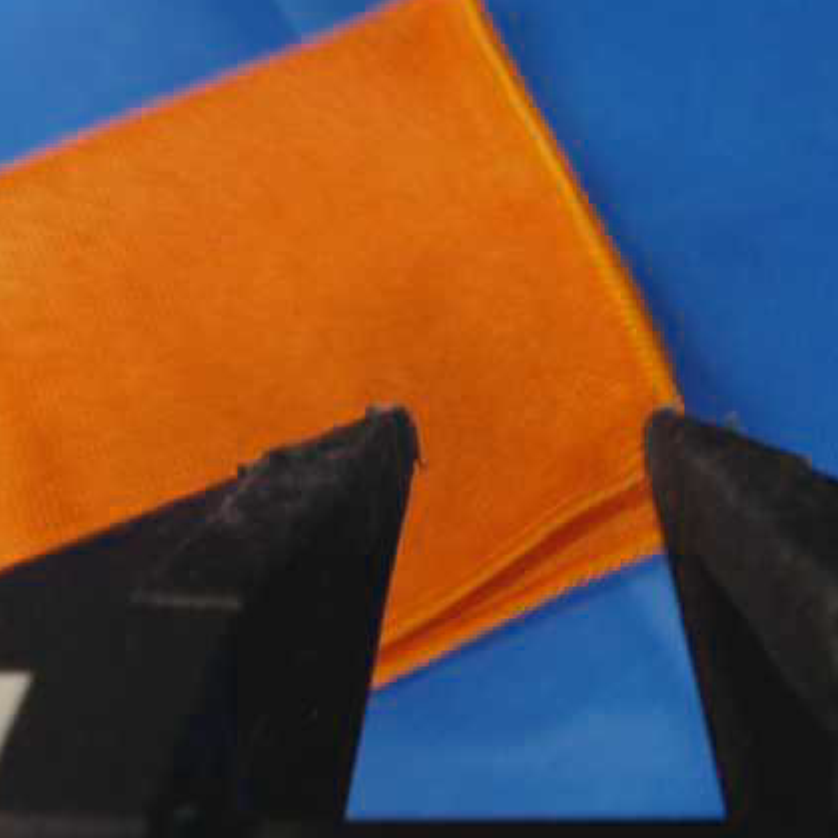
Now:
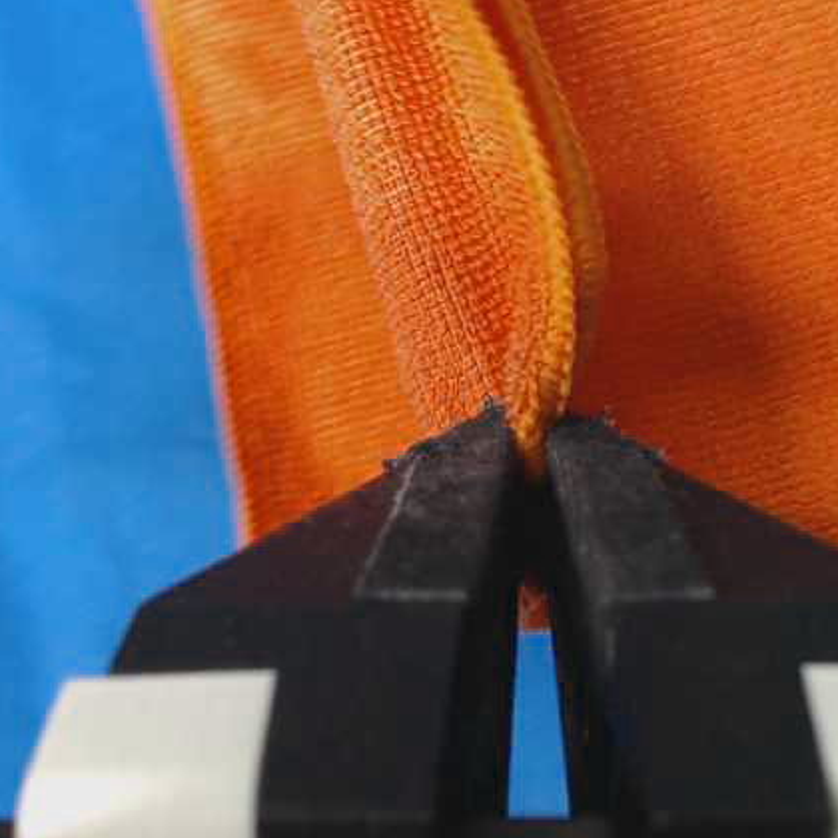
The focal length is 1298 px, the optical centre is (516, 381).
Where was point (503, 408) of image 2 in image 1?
moved
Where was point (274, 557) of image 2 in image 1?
on the gripper
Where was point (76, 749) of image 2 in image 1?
on the gripper
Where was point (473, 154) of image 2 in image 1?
out of view
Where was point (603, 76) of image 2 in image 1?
out of view
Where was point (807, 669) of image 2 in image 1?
on the gripper
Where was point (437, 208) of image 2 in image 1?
out of view
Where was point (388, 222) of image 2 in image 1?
out of view
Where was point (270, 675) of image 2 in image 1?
on the gripper
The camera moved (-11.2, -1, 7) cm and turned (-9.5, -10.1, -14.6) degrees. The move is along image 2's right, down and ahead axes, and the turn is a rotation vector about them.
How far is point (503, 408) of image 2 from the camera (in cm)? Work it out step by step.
Same point in image 1: it moved, so can't triangulate
Estimated depth ≈ 15.1 cm
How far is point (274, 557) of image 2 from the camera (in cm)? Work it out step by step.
Same point in image 1: it moves with the camera, so can't triangulate
Estimated depth ≈ 10.4 cm
